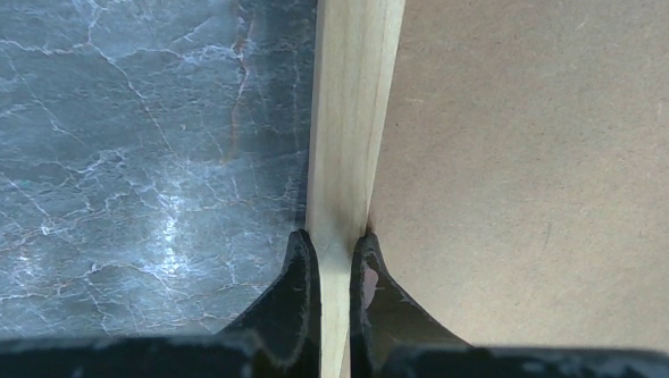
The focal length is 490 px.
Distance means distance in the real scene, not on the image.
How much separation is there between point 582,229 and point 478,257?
0.035 meters

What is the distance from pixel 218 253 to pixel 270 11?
0.084m

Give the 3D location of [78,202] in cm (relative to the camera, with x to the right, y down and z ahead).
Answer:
(-7.2, 0.4, 13.9)

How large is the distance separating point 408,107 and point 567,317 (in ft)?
0.425

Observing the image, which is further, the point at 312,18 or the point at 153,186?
the point at 153,186

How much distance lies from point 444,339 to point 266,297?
1.41 inches

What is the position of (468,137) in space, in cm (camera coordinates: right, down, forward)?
(3.6, -1.4, 13.1)

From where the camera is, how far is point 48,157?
5.00 inches

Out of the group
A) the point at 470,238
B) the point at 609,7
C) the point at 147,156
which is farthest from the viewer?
the point at 470,238

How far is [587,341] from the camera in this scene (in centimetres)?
21.3

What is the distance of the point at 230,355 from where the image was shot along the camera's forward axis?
34 millimetres

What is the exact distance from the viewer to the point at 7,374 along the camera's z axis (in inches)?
1.30

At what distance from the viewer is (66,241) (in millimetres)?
149

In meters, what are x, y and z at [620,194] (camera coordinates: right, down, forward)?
(0.089, 0.002, 0.149)

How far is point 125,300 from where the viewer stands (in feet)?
0.564

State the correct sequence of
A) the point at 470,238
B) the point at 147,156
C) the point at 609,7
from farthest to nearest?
the point at 470,238 → the point at 147,156 → the point at 609,7

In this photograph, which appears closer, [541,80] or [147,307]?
[541,80]

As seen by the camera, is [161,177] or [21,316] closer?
[161,177]

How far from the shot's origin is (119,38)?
107 millimetres

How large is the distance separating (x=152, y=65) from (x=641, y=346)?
0.234 metres

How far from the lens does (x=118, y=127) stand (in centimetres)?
12.3

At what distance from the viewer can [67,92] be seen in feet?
0.376

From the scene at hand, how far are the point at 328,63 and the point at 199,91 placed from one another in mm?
32
